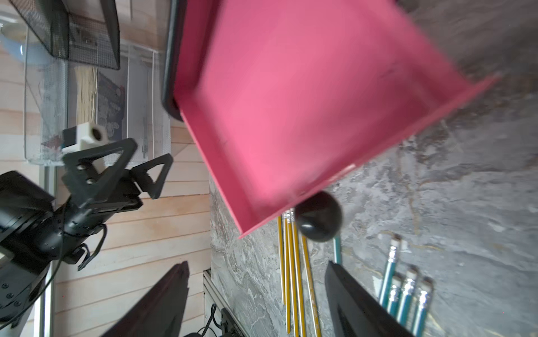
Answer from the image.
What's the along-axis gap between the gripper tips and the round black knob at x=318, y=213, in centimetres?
2.6
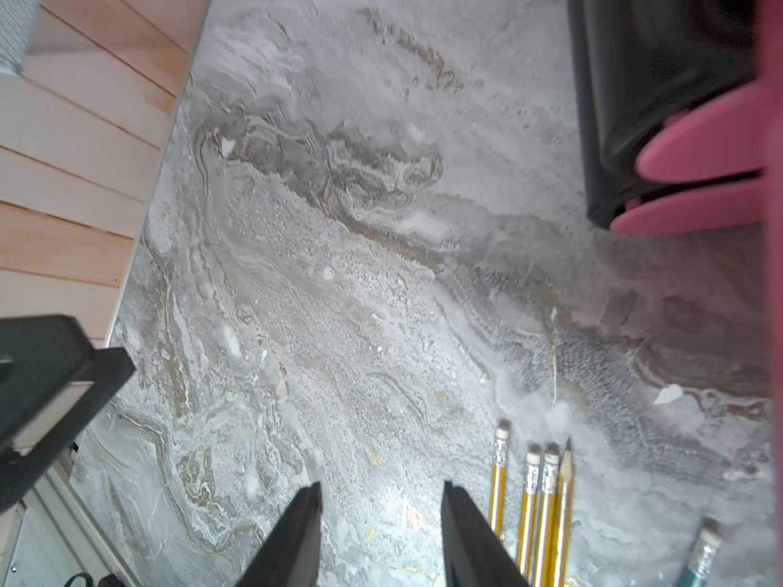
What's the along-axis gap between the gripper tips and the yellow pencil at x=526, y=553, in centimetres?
5.1
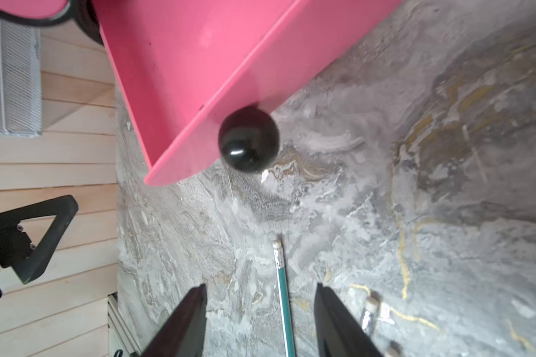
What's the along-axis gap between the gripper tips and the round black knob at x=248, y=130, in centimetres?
3.8
